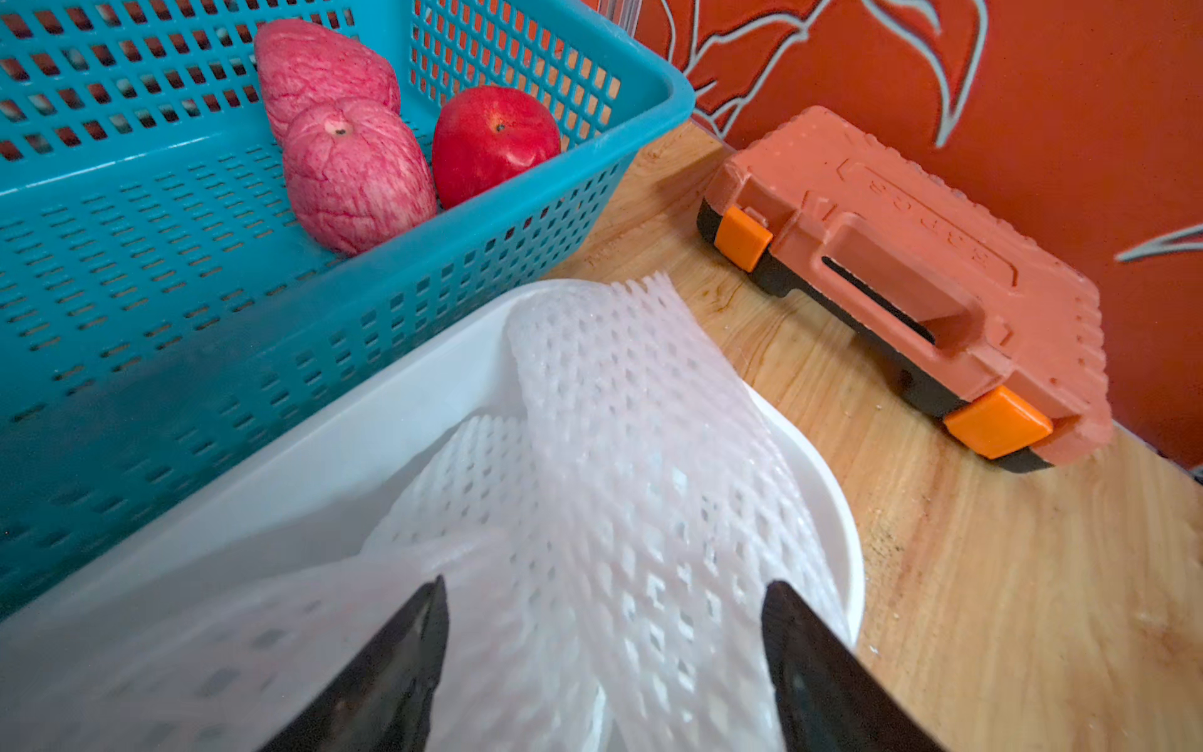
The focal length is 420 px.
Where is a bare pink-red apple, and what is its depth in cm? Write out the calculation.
Location: (357, 173)
Endpoints: (291, 202), (415, 140)
Size in pixels = √((415 − 291)² + (202 − 140)²) = 139 px
Actual size ≈ 6.5 cm
Depth = focal length × actual size / size in pixels = 420 × 6.5 / 139 = 19.6 cm
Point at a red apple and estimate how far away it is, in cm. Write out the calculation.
Location: (495, 129)
Endpoints: (432, 161), (543, 105)
Size in pixels = √((543 − 432)² + (161 − 105)²) = 124 px
Actual size ≈ 6.7 cm
Depth = focal length × actual size / size in pixels = 420 × 6.7 / 124 = 22.7 cm
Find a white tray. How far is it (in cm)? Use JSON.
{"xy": [290, 512], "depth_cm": 12.8}
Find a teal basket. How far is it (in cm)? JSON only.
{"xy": [185, 225], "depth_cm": 21.9}
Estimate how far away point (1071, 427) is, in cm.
23.4
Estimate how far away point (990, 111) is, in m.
0.350
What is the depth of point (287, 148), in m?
0.196
